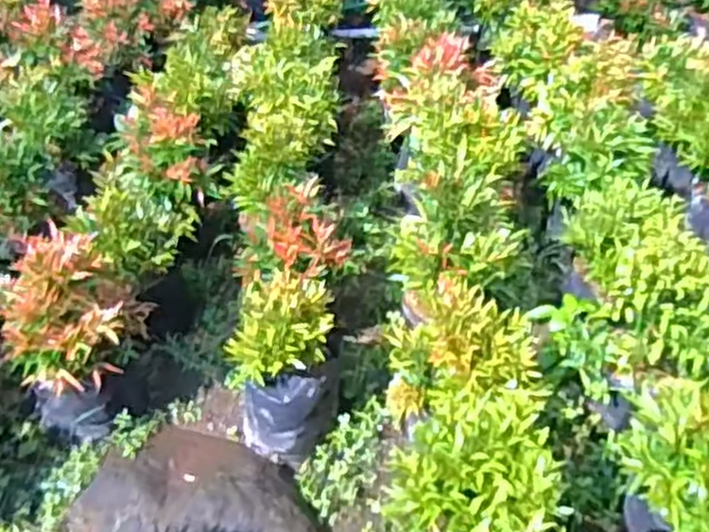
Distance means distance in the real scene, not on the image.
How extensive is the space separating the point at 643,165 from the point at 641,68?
2.422ft

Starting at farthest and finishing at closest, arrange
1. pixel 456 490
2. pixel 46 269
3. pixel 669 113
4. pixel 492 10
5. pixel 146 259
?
pixel 492 10
pixel 669 113
pixel 146 259
pixel 46 269
pixel 456 490

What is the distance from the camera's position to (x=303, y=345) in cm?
158.1

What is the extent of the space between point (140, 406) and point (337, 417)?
1.623ft

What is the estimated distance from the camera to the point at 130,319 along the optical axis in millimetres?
1679

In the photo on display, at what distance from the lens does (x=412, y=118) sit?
2.209 metres

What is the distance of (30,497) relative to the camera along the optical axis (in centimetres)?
172.3

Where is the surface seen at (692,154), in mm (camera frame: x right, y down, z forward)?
(963, -319, 2040)

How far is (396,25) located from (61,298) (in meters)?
1.433

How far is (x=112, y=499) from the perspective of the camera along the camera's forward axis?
5.427 ft

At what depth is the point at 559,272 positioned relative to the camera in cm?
211.4

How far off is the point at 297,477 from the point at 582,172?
103.4 centimetres

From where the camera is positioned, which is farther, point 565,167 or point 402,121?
point 402,121

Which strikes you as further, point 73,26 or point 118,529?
point 73,26

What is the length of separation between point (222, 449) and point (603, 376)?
34.81 inches

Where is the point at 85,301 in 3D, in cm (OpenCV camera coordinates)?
(-57.3, 7.2, 159.3)

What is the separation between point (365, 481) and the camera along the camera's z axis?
1725 mm

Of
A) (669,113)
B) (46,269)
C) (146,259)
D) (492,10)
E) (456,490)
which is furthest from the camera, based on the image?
(492,10)

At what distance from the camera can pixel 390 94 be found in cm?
235.6

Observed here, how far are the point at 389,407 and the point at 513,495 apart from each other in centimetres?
59.5

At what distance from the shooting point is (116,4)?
2.645m

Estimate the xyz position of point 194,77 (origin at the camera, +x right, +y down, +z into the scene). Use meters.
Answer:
(-0.483, -0.574, 2.178)
